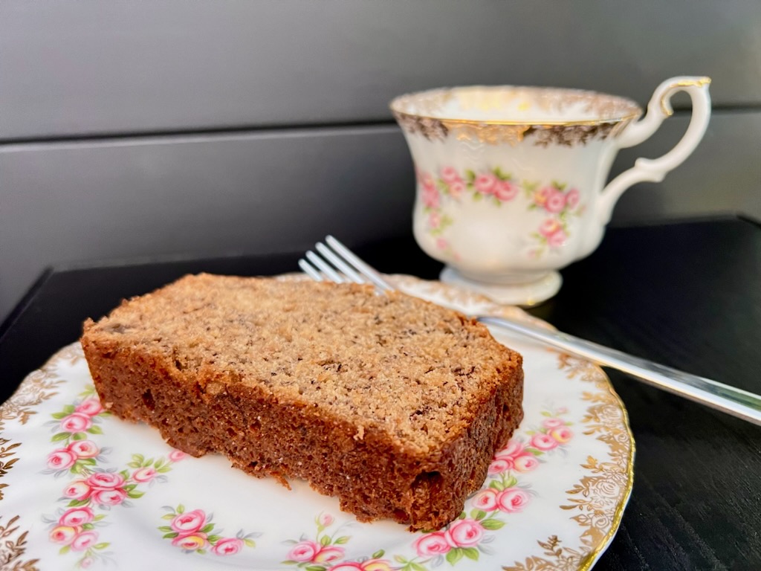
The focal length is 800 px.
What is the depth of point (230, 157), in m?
0.281
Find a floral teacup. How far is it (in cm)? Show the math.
Position in the image: (528, 175)
Endpoints: (414, 221), (708, 106)
Span in the image = √((708 − 414)² + (221 − 106)²) = 316 px
Physical span ≈ 9.5 cm
Depth = focal length × physical span / span in the image = 800 × 9.5 / 316 = 24.1 cm
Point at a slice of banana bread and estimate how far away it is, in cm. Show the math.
Position in the image: (316, 386)
Endpoints: (82, 338), (510, 430)
Span in the image = √((510 − 82)² + (430 − 338)²) = 438 px
Physical span ≈ 10.6 cm
Depth = focal length × physical span / span in the image = 800 × 10.6 / 438 = 19.4 cm
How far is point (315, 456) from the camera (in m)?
0.185
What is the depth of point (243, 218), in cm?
29.3
